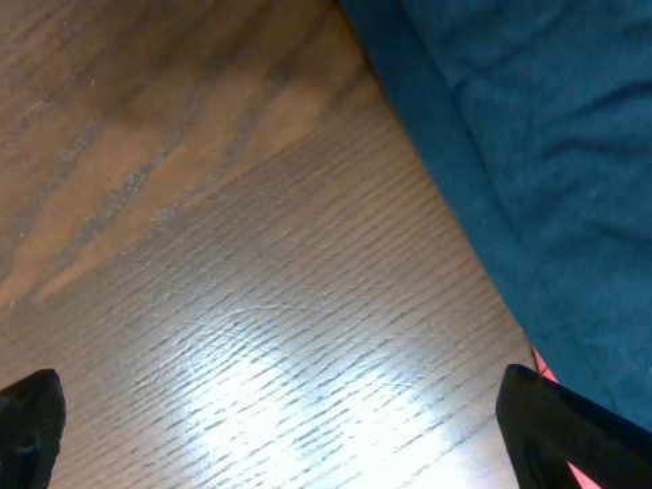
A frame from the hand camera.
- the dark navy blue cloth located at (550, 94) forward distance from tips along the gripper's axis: 3.8in
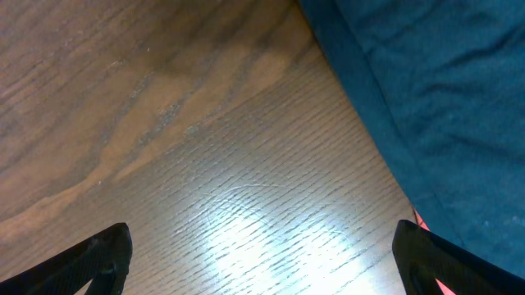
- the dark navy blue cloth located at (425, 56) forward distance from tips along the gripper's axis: 3.8in
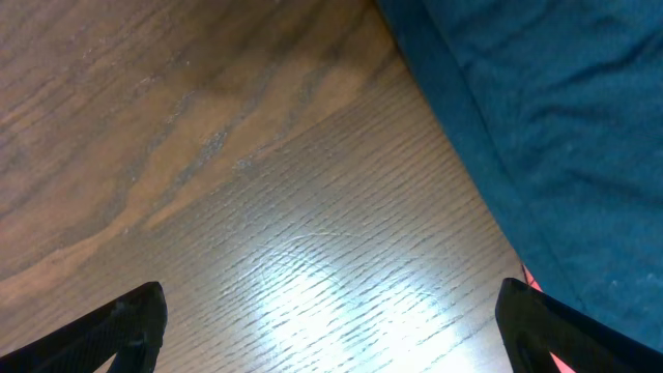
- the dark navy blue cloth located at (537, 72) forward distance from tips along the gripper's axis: 3.8in
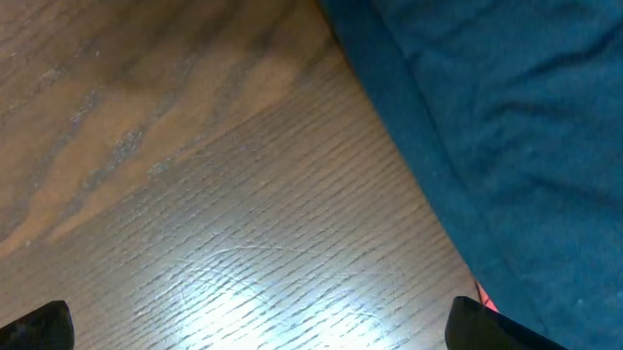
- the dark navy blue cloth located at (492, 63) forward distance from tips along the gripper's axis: 3.8in
